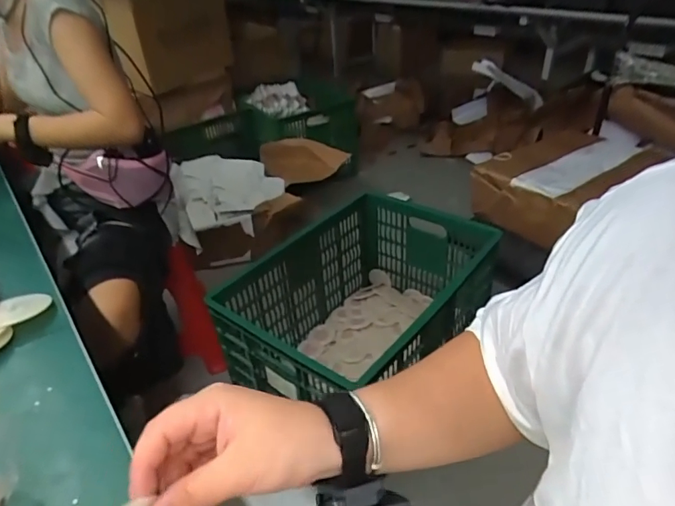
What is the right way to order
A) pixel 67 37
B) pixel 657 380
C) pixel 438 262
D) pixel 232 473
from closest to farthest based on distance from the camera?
pixel 657 380, pixel 232 473, pixel 67 37, pixel 438 262

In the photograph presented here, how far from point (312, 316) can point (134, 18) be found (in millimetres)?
1377

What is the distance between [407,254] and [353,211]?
221 mm

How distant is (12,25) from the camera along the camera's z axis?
0.964m

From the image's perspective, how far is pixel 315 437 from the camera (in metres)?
0.316

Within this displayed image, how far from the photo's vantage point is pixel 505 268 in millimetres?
1437

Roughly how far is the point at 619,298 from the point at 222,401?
0.787 ft

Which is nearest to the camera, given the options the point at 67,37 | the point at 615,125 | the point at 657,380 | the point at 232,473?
the point at 657,380

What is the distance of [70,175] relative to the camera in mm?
1030

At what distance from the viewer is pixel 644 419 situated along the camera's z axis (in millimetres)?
218

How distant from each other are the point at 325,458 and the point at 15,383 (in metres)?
0.371

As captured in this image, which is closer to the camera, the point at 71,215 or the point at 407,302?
the point at 71,215

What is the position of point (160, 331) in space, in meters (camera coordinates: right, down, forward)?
(-0.413, 0.184, 1.109)

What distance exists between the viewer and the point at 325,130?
2341mm

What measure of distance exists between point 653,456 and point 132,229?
1080mm

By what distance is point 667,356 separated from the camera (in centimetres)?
21.0

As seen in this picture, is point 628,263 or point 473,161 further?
point 473,161

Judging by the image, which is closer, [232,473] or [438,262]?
[232,473]

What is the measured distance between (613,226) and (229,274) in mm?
1755

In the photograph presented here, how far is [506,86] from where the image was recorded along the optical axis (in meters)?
2.348

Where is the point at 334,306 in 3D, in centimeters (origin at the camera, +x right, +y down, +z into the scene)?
(-1.0, 17.1, 152.7)

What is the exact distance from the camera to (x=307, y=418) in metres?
0.323

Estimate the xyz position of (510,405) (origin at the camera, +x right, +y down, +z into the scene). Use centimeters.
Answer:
(13.6, 12.0, 37.3)
